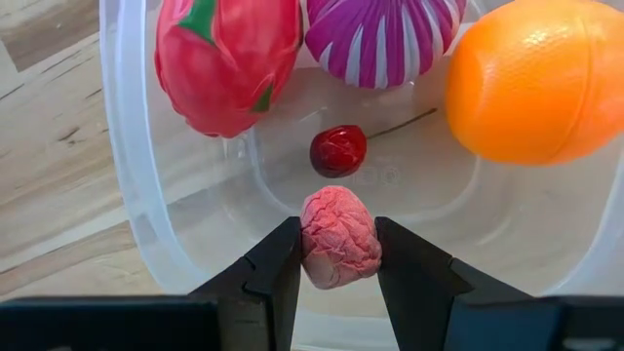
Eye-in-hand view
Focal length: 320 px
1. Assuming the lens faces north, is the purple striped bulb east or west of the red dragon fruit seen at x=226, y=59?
east
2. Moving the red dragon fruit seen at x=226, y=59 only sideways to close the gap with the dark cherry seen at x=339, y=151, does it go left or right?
right
